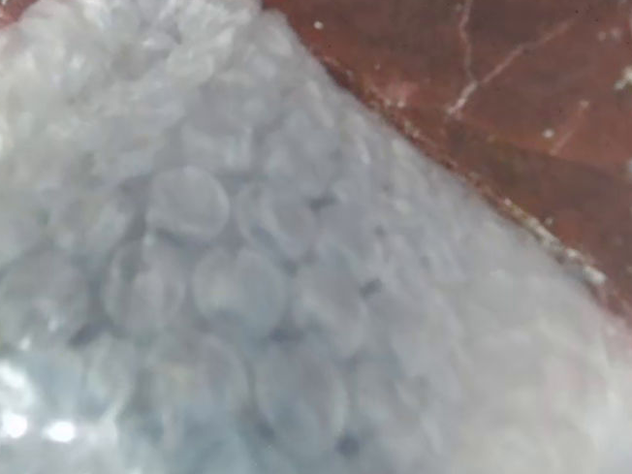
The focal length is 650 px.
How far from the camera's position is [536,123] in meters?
0.127

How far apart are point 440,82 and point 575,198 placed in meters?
0.030

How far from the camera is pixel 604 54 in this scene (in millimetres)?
120

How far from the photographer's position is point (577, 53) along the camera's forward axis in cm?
12.1

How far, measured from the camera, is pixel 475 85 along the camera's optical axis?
0.126 meters

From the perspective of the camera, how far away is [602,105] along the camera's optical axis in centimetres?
12.4

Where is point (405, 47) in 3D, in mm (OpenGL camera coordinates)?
(14, 32, -125)

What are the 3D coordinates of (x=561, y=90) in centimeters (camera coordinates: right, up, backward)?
(3.8, 2.3, -12.4)

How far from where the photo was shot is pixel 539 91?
12.5 centimetres

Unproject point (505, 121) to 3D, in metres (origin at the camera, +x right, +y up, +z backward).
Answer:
(0.030, 0.019, -0.128)

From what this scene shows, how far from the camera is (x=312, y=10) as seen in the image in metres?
0.124

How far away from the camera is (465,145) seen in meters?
0.132

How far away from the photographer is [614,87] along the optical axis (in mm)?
122
